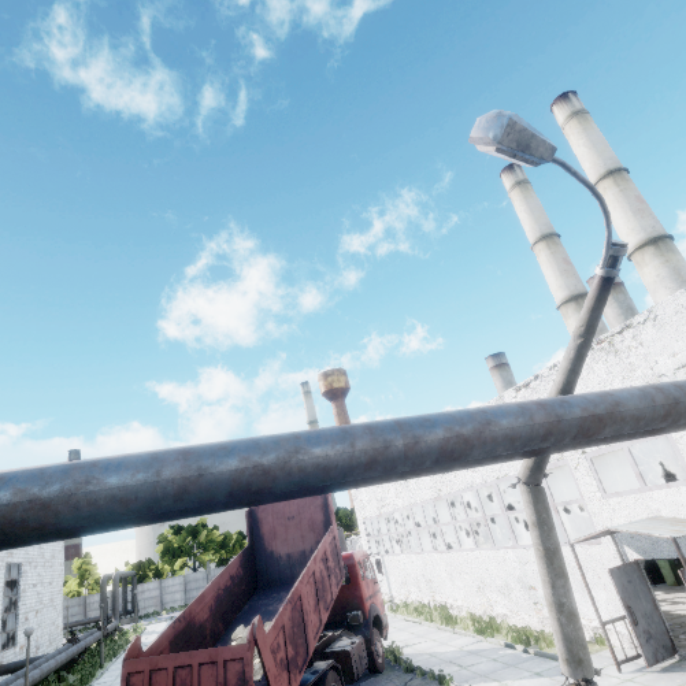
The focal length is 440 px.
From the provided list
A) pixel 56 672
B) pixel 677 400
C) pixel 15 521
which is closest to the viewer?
pixel 15 521

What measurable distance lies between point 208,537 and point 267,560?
49.5 m

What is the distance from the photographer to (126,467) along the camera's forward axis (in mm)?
3732

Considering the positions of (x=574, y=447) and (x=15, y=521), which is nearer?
(x=15, y=521)

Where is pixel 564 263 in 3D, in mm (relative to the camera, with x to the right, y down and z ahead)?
(18262, -6430, 38402)

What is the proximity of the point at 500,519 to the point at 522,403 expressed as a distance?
2518 cm

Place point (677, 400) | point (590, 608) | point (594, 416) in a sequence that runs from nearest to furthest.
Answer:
point (594, 416), point (677, 400), point (590, 608)

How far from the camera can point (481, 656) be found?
13931 mm

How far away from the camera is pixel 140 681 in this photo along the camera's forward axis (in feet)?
26.5

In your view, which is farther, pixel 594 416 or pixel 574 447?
pixel 574 447

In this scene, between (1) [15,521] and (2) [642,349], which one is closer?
(1) [15,521]

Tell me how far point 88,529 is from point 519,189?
45.0 m

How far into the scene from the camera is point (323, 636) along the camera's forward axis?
13.0 meters

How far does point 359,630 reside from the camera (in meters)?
13.9

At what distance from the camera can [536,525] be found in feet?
24.6

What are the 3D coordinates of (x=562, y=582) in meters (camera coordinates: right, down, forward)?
(3.52, 3.92, 7.22)

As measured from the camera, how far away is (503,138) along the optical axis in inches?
182

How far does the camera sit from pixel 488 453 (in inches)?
198

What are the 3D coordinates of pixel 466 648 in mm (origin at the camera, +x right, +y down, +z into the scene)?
(4207, 10637, 15077)

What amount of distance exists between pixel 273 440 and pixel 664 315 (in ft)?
35.8

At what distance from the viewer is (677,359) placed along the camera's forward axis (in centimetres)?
1093

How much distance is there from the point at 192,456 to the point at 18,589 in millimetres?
35625

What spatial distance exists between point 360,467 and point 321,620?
852cm
